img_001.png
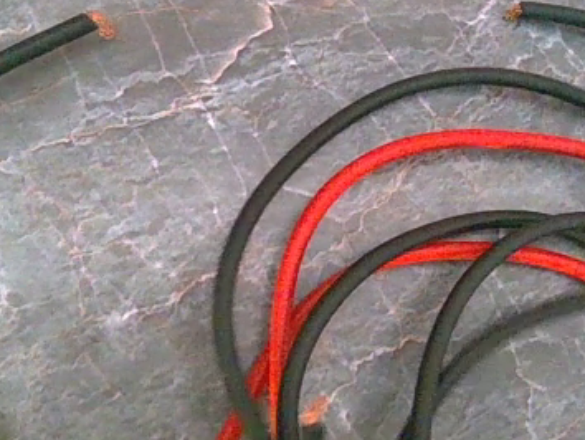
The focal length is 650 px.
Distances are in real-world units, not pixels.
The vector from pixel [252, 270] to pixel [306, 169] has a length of 0.020 m.
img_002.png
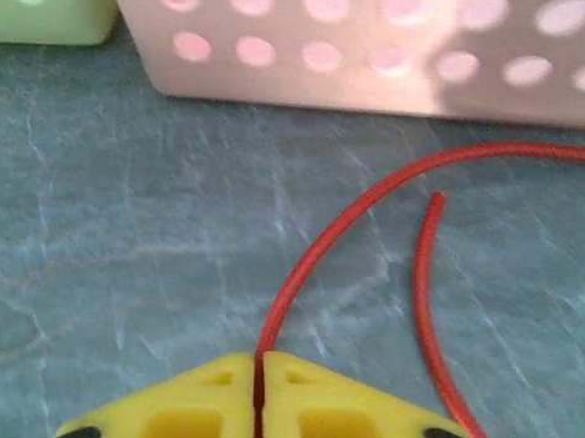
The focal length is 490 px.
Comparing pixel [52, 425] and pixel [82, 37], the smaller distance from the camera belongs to pixel [52, 425].
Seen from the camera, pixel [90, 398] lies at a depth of 0.097 m.
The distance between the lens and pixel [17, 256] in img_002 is 0.110 m.
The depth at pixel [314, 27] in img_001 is 0.120 m.
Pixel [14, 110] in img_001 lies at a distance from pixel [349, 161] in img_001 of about 0.057 m.
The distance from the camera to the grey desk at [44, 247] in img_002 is 0.111 m.
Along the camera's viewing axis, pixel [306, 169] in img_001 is 0.114 m out.
